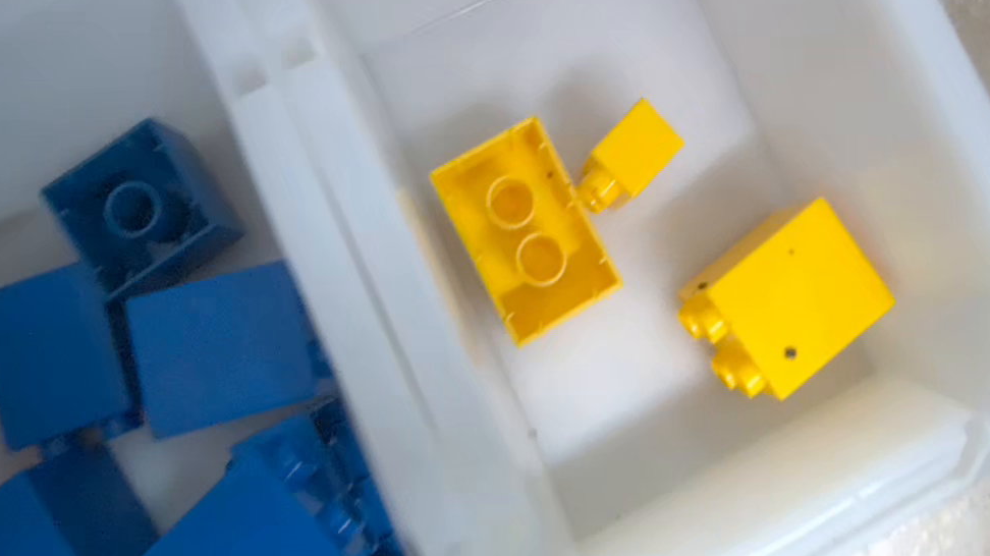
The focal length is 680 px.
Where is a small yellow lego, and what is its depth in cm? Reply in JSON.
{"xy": [793, 292], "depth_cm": 17.1}
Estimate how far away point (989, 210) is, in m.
0.133
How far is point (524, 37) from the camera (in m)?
0.203
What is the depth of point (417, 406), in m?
0.119
